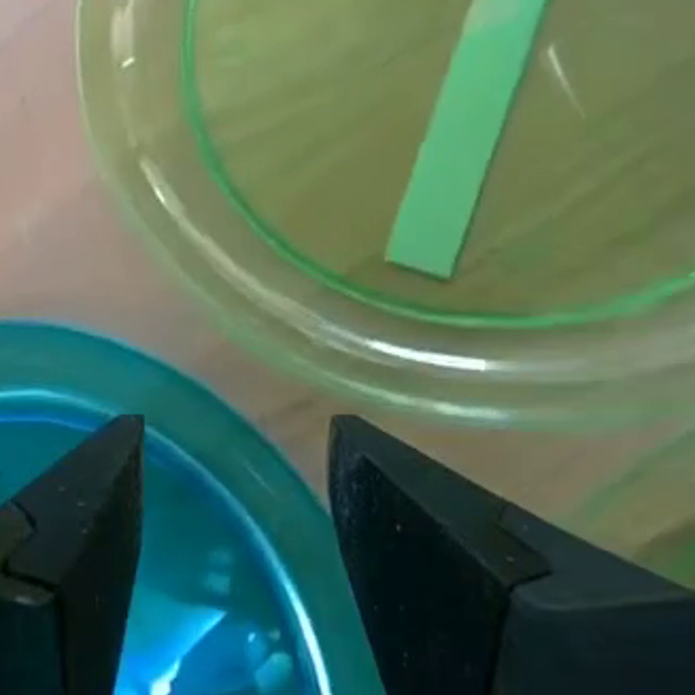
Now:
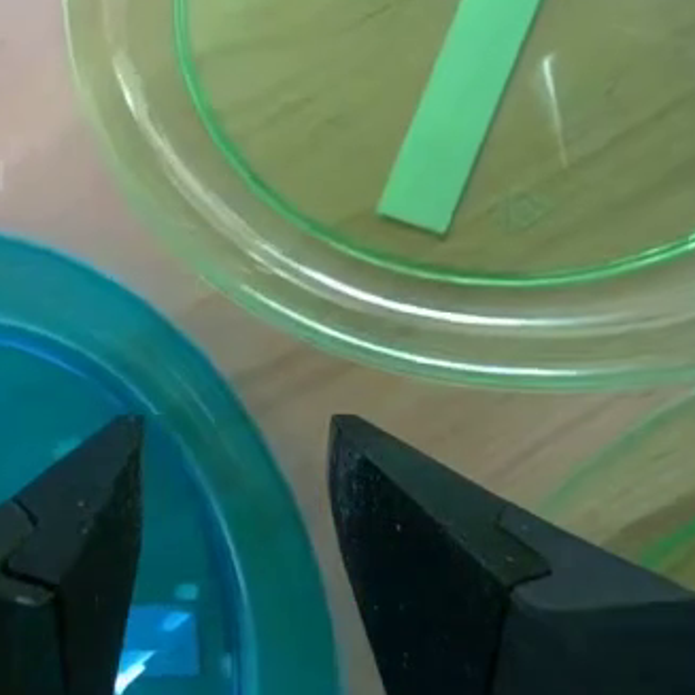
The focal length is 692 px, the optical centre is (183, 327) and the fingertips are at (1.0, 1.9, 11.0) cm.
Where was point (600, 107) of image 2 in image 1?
[593, 148]
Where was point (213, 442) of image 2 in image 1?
[248, 479]
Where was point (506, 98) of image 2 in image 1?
[502, 144]
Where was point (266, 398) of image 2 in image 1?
[292, 436]
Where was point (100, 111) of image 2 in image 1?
[116, 172]
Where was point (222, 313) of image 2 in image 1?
[238, 360]
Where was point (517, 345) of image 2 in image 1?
[525, 384]
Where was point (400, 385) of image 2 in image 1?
[412, 427]
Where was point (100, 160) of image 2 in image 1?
[119, 216]
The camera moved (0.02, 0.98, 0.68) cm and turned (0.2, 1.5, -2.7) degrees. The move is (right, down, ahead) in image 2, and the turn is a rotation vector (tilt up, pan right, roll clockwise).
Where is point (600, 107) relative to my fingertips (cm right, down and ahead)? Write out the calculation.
Match in image 1: (593, 148)
Lens distortion: small
Corrected for the turn = (593, 148) rotated by (-0.2, -1.5, 2.7) degrees = (576, 172)
Shift in y = 172 − 107 = 65 px
Pixels from centre = 172 − 327 = -155 px
Depth = (focal length × move down − pixels from centre × move ahead) ÷ shift = (692 × 0.98 − (-155) × 0.68) ÷ 65 = (678.16 − (-105.4)) ÷ 65 = 783.56 ÷ 65 = 12.1 cm
Right of the camera = (x − centre x) × depth ÷ focal length = (600 − 183) × 12.1 ÷ 692 = 7.3 cm
Down from the camera = (y − centre y) × depth ÷ focal length = (107 − 327) × 12.1 ÷ 692 = -3.8 cm
From the fingertips = (right, down, depth) − fingertips = (7.3, -3.8, 12.1) − (1.0, 1.9, 11.0) = (6.3, -5.7, 1.1) cm
Between the fingers? no
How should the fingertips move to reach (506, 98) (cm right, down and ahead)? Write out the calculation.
Match in image 1: (502, 144)
Lens distortion: small
Corrected for the turn = (502, 144) rotated by (-0.2, -1.5, 2.7) degrees = (488, 163)
Shift in y = 163 − 98 = 65 px
Pixels from centre = 163 − 327 = -164 px
Depth = (focal length × move down − pixels from centre × move ahead) ÷ shift = (692 × 0.98 − (-164) × 0.68) ÷ 65 = (678.16 − (-111.52)) ÷ 65 = 789.68 ÷ 65 = 12.1 cm
Right of the camera = (x − centre x) × depth ÷ focal length = (506 − 183) × 12.1 ÷ 692 = 5.6 cm
Down from the camera = (y − centre y) × depth ÷ focal length = (98 − 327) × 12.1 ÷ 692 = -4.0 cm
From the fingertips = (right, down, depth) − fingertips = (5.6, -4.0, 12.1) − (1.0, 1.9, 11.0) = (4.6, -5.9, 1.1) cm
Between the fingers? no
